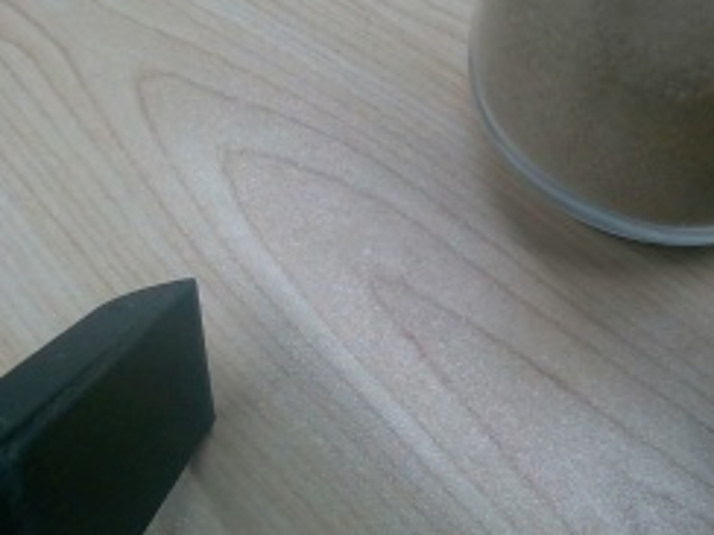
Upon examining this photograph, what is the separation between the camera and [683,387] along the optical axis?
9.4 cm

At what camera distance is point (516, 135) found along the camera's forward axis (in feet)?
0.340

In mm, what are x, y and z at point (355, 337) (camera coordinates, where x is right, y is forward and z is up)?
(0, 106, -11)

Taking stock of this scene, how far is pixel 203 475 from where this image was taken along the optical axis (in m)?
0.100

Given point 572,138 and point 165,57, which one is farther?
point 165,57

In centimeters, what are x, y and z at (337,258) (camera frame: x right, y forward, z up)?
(-0.3, 11.3, 0.2)

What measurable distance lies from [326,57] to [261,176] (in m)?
0.031

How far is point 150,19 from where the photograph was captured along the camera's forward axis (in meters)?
0.145

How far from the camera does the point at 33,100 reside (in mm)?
139

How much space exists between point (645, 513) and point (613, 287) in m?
0.036

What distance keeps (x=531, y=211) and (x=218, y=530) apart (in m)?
0.072

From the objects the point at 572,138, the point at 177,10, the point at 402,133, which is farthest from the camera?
the point at 177,10

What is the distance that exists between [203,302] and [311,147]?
35mm

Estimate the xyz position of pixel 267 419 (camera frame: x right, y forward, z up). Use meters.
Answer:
(-0.013, 0.102, -0.024)

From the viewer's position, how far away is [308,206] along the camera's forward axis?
0.118 m

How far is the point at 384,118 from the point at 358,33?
24 millimetres

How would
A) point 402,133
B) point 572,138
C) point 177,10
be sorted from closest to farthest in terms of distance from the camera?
1. point 572,138
2. point 402,133
3. point 177,10

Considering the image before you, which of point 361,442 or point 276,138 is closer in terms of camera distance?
point 361,442

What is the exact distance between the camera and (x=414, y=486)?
3.70 inches

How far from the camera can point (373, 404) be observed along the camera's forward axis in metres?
0.101

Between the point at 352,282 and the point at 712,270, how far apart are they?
0.062 metres

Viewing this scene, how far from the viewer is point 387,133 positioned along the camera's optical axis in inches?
4.84

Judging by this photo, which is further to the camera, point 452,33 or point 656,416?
point 452,33
